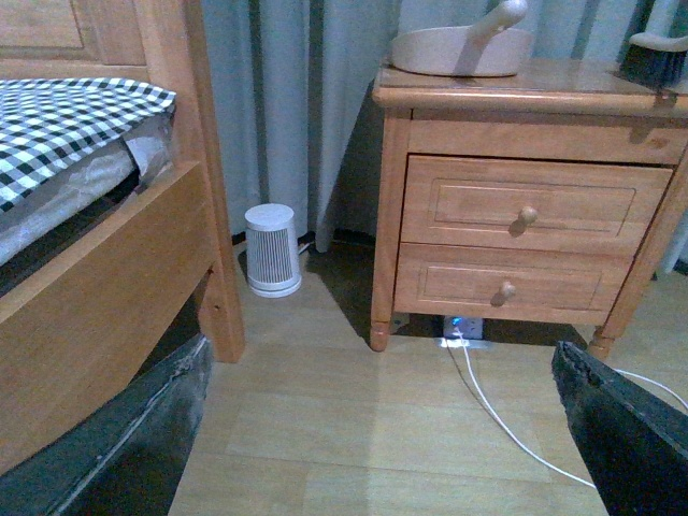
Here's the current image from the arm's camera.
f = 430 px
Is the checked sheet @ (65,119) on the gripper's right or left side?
Left
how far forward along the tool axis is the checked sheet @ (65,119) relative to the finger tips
34.1 centimeters
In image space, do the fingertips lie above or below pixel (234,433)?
Above
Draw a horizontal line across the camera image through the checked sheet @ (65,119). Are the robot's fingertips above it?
No
